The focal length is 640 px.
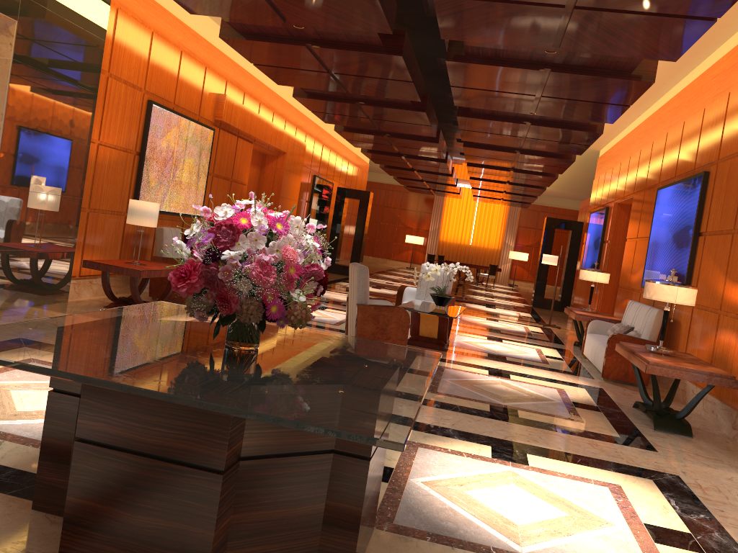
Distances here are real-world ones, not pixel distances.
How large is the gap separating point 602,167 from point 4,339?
1445 centimetres

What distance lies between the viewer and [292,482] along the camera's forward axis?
7.38ft

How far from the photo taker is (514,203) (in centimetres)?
2424

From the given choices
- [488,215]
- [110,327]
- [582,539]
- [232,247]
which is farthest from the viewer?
[488,215]

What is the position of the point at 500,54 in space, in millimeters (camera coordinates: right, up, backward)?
(1384, 2071, -6721)

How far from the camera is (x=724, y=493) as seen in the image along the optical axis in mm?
4097

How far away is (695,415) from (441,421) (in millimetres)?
3224

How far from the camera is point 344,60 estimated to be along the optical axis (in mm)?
7540

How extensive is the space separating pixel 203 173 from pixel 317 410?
28.6 ft

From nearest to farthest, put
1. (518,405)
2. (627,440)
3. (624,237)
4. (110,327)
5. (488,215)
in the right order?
(110,327) < (627,440) < (518,405) < (624,237) < (488,215)

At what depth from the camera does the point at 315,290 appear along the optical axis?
2.62 metres

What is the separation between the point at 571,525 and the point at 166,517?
2.11 metres

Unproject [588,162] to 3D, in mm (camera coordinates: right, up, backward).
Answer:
(6067, 2452, -17654)

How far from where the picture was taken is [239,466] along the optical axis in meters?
2.13

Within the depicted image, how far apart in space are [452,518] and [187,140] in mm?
7627

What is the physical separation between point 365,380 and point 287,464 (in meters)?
0.42

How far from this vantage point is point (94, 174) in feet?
24.5

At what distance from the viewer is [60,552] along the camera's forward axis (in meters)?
2.09

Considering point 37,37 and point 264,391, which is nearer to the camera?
point 264,391

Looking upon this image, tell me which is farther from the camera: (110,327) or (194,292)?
(110,327)

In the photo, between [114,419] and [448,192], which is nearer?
[114,419]

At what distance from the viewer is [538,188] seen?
18.0 m

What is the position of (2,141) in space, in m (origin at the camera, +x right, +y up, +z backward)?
(-3.41, 1.02, -5.94)
